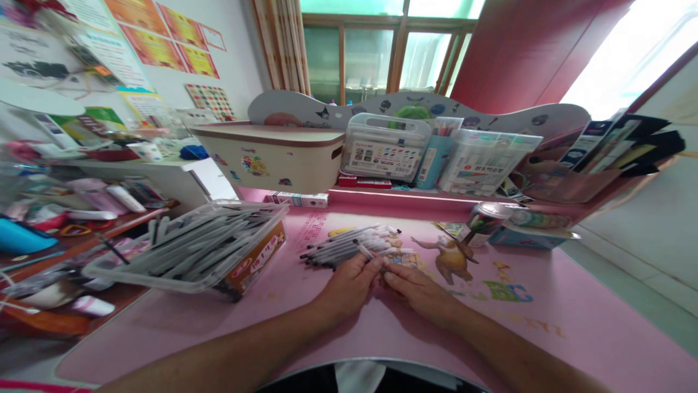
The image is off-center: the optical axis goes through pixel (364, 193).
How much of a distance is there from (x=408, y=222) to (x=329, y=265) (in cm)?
25.3

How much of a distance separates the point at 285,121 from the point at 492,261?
2.050 feet

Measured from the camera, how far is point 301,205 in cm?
52.3

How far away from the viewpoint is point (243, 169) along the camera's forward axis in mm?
296

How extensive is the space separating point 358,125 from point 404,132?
0.09 m

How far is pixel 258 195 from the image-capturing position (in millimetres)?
487

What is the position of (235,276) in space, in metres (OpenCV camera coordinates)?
(-0.178, 0.153, 0.234)

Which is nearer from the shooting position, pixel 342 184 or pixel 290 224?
pixel 342 184

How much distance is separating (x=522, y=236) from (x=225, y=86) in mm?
2251

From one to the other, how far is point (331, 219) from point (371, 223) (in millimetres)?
112

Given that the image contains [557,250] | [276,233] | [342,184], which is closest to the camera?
[276,233]

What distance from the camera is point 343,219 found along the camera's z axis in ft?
1.56

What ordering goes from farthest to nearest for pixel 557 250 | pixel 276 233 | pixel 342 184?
pixel 557 250 > pixel 342 184 > pixel 276 233

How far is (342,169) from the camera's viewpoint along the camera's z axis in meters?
0.38

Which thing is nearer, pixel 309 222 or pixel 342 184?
pixel 342 184

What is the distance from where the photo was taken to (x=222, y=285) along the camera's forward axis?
22.1 centimetres

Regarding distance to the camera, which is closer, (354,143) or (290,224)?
(354,143)

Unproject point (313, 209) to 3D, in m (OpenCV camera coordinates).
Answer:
(-0.151, 0.064, 0.516)

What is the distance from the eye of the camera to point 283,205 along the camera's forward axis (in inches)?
13.16

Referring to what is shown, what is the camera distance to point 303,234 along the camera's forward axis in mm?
415

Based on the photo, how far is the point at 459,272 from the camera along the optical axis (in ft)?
1.10

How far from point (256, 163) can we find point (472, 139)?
0.37 m

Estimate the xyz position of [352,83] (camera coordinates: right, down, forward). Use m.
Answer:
(-0.138, -1.838, 2.129)
